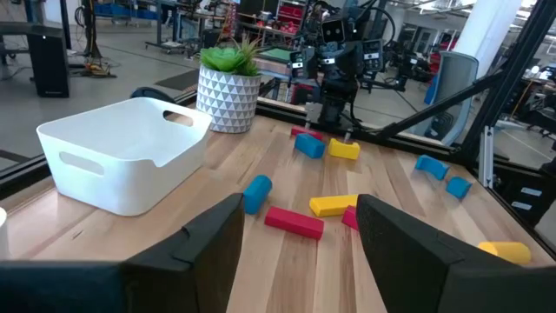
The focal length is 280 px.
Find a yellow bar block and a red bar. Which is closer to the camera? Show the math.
Yellow bar block: pixel (342, 150), depth ≈ 61.1 cm
Red bar: pixel (282, 218), depth ≈ 36.7 cm
Comparison: 36.7 < 61.1
Closer: red bar
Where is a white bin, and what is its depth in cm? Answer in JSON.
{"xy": [132, 169], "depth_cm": 30.0}
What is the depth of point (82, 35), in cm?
404.6
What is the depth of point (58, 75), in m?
2.810
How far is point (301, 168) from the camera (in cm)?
53.8
